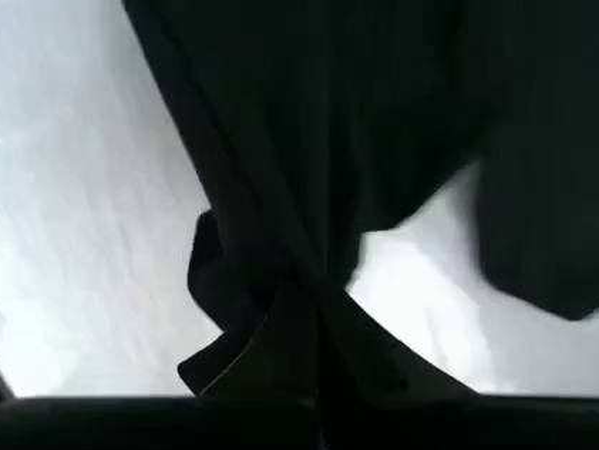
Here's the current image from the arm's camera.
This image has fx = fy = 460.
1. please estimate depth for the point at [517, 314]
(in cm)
26.2
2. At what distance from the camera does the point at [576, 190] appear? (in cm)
23.0
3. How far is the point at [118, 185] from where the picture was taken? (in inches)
7.6
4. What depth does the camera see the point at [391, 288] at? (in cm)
24.5
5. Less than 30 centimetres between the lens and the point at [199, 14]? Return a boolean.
true
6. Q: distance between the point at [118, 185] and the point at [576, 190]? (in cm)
21.3
